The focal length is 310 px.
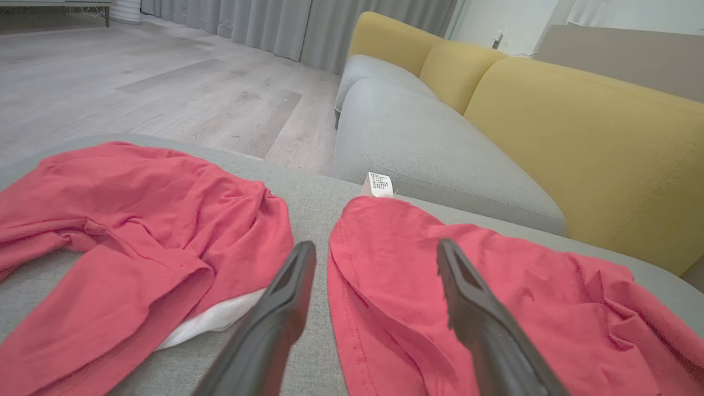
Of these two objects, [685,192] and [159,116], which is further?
[159,116]

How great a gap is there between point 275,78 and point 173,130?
4.678 ft

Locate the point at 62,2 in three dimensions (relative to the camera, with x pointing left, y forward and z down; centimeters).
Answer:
(170.8, 193.1, -115.5)

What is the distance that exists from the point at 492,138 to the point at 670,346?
117.1cm

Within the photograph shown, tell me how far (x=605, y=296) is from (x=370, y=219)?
249 mm

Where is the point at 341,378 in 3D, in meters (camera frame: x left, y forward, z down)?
(0.007, 0.187, 0.113)

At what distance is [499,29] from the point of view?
2156 mm

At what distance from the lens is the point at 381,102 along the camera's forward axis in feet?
3.57

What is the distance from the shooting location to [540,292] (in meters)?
0.29

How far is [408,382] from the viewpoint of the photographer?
0.626 ft

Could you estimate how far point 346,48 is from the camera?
3501 mm

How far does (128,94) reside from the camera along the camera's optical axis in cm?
144.4

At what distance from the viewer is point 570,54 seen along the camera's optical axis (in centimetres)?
141.7

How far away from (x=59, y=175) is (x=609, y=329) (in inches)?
18.44

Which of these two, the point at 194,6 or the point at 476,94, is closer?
the point at 476,94

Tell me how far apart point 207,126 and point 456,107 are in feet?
4.06

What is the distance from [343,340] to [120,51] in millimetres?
2426

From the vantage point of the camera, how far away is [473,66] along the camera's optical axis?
164.5 centimetres

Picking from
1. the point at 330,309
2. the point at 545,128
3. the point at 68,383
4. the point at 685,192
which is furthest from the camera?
the point at 545,128

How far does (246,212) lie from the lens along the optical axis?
0.24 meters

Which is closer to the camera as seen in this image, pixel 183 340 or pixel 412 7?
pixel 183 340

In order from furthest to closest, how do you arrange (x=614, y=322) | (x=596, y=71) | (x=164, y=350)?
(x=596, y=71) > (x=614, y=322) > (x=164, y=350)

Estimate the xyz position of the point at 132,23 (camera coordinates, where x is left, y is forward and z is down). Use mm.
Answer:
(1797, 2706, -1424)
